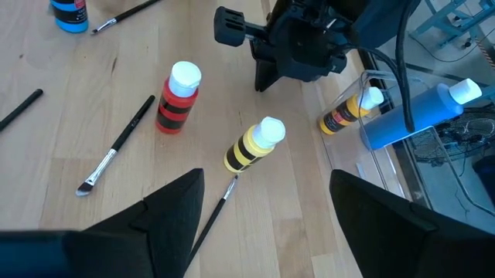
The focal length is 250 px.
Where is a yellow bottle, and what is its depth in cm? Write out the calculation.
Pixel: (349, 112)
Edges: (319, 127), (382, 92)
Apparent size = √((382 - 319)² + (127 - 92)²) = 72 px
True size ≈ 10.3 cm
Depth = focal length × true size / apparent size = 250 × 10.3 / 72 = 35.8 cm
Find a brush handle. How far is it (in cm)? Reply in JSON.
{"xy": [209, 224], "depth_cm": 27.5}
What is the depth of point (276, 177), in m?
0.340
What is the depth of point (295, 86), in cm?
43.0
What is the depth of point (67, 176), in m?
0.242
